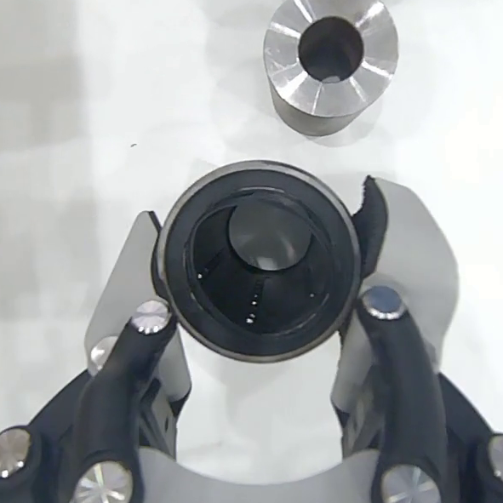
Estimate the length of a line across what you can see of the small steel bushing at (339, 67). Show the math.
Physical size ≈ 3.8 cm
Opposite edges: (278, 7), (374, 102)
Apparent size = √((374 − 278)² + (102 − 7)²) = 135 px
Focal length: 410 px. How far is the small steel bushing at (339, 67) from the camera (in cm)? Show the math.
Depth = focal length × physical size / apparent size = 410 × 3.8 / 135 = 11.5 cm
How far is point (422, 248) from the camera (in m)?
0.093
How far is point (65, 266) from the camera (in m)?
0.175
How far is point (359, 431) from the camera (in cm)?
8.0
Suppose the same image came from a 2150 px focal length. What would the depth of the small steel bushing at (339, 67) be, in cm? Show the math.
Depth = focal length × physical size / apparent size = 2150 × 3.8 / 135 = 60.5 cm
